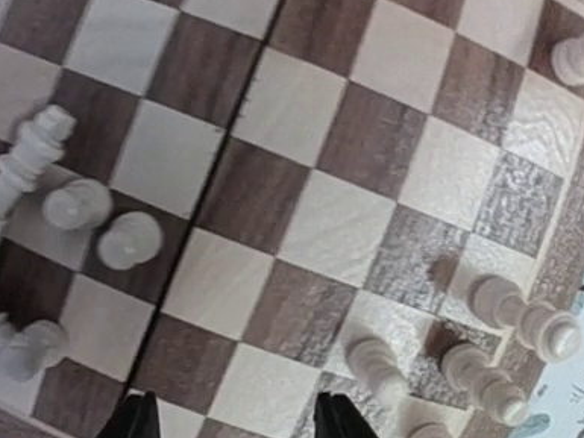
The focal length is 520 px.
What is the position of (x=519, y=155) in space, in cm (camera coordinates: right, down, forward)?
(8.0, -2.0, 16.9)

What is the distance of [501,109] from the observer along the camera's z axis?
0.17 metres

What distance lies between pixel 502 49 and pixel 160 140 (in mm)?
121

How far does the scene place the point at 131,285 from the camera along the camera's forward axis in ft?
0.53

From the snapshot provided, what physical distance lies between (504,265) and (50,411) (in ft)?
0.55

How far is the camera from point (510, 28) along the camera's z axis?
0.537 ft

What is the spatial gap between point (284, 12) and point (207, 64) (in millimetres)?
30

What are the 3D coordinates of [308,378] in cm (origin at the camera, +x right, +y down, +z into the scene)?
(0.6, 5.4, 17.1)

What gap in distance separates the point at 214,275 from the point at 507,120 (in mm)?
112

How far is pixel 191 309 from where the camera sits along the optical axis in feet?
0.54

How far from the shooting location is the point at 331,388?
0.17 meters

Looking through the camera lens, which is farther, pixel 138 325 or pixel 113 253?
pixel 138 325

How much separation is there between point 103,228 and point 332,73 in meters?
0.09

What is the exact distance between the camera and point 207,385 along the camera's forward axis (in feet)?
0.55

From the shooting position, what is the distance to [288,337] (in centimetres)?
16.8

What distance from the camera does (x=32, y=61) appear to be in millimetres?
150

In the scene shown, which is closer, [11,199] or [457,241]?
[11,199]

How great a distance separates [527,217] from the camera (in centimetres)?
17.3

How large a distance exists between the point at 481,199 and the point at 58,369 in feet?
0.51

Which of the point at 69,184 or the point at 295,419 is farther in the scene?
the point at 295,419

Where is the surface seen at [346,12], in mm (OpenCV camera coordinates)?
(19, -66, 157)
